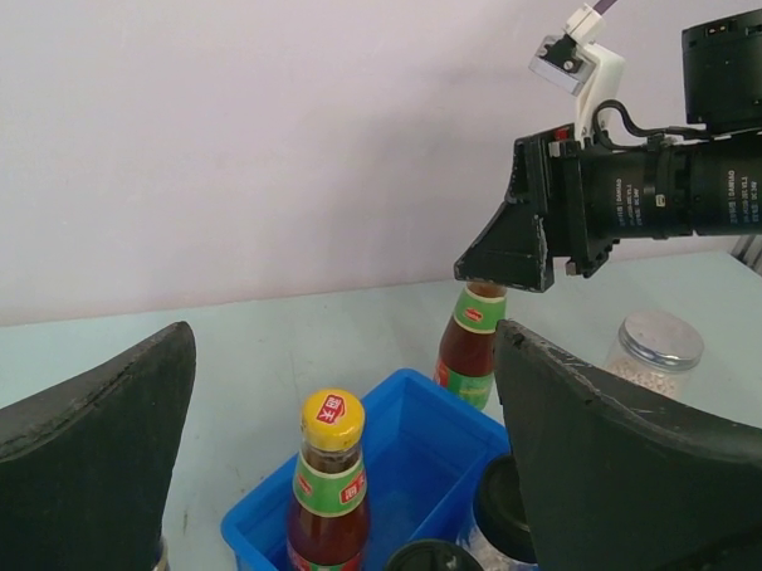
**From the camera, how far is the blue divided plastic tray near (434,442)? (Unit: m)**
0.459 m

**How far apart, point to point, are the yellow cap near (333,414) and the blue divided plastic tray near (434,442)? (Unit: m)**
0.215 m

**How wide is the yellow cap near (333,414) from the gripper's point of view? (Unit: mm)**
31 mm

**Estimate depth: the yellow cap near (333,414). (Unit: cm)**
27.3 cm

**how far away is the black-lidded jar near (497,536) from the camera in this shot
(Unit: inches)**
12.7 in

